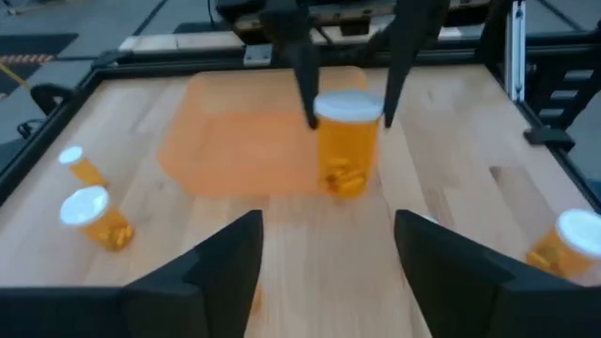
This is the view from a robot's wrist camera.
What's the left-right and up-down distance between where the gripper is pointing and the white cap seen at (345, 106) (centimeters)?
2 to the right; 3 up
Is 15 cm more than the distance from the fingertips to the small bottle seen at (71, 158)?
No
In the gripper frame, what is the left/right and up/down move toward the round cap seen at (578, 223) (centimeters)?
23 to the right; 7 down
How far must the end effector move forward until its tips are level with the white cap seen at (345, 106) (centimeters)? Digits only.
9
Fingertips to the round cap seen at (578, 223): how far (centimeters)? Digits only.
27
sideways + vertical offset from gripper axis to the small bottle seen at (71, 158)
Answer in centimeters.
28 to the left; 5 down
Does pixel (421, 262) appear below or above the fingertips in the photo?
Below
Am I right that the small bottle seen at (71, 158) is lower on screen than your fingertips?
No
